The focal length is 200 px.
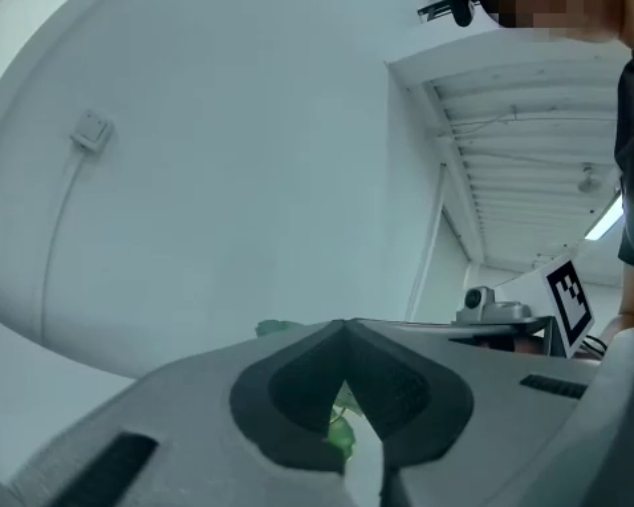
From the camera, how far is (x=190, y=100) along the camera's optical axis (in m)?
0.410

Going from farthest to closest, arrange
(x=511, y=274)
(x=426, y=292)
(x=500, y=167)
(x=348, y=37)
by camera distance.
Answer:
(x=511, y=274) > (x=426, y=292) > (x=500, y=167) > (x=348, y=37)

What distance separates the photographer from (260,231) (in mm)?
644

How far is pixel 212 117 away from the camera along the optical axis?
462 mm

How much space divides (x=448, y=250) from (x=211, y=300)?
3.089m

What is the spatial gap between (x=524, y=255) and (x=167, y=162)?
5456mm

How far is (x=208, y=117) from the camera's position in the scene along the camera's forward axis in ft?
1.496

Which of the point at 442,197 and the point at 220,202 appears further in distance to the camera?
the point at 442,197

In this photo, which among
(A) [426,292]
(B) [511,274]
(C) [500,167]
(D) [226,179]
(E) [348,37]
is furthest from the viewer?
(B) [511,274]

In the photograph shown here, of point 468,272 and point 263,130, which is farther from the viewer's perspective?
point 468,272

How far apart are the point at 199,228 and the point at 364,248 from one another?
0.750m

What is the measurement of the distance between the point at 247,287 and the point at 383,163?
0.907 metres

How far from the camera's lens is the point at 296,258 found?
756 millimetres

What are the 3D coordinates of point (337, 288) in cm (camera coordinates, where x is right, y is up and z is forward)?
(9.4, -16.6, 93.8)

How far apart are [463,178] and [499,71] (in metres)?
1.231

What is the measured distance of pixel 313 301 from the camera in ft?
2.816

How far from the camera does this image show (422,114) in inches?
44.77

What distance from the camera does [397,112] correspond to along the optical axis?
0.985 m

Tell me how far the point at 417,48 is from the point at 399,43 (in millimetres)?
222

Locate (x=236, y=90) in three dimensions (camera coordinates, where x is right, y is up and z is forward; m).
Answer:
(-0.260, 0.478, 0.474)

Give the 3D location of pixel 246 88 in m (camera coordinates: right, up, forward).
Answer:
(-0.238, 0.500, 0.486)

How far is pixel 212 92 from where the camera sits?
1.433ft

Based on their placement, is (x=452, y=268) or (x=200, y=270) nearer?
(x=200, y=270)
